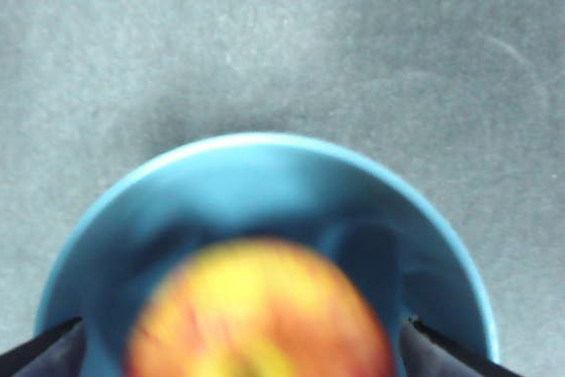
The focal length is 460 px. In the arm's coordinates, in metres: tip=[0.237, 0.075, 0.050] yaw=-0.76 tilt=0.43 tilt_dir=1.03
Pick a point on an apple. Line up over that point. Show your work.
Apple: pixel (259, 364)
Where the gripper would land: (248, 330)
Offset right in the picture ≈ 0.005 m
Offset up in the picture ≈ -0.005 m
Picture right, in the arm's axes = (cos(yaw), sin(yaw)) = (cos(-0.76), sin(-0.76)) = (0.725, -0.689)
Picture up, in the arm's axes = (-sin(yaw), cos(yaw)) = (0.689, 0.725)
Move = offset right · picture right + offset up · picture up = 0.005 · (0.725, -0.689) + (-0.005) · (0.689, 0.725) = (0.000, -0.007) m
New position = tip + move = (0.237, 0.075) + (0.000, -0.007) = (0.237, 0.068) m
Distance to move = √(0.000² + (-0.007)²) = 0.007 m
Already lined up (within 0.02 m)? 0.007 < 0.02, so yes
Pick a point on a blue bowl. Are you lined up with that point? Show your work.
Blue bowl: pixel (250, 178)
Where the gripper would land: (248, 330)
Offset right in the picture ≈ 0.000 m
Offset up in the picture ≈ 0.045 m
Picture right, in the arm's axes = (cos(yaw), sin(yaw)) = (cos(-0.76), sin(-0.76)) = (0.725, -0.689)
Picture up, in the arm's axes = (-sin(yaw), cos(yaw)) = (0.689, 0.725)
Move = offset right · picture right + offset up · picture up = 0.000 · (0.725, -0.689) + 0.045 · (0.689, 0.725) = (0.031, 0.033) m
New position = tip + move = (0.237, 0.075) + (0.031, 0.033) = (0.268, 0.108) m
Distance to move = √(0.031² + 0.033²) = 0.045 m
Lined up (within 0.02 m)? 0.045 ≥ 0.02, so no
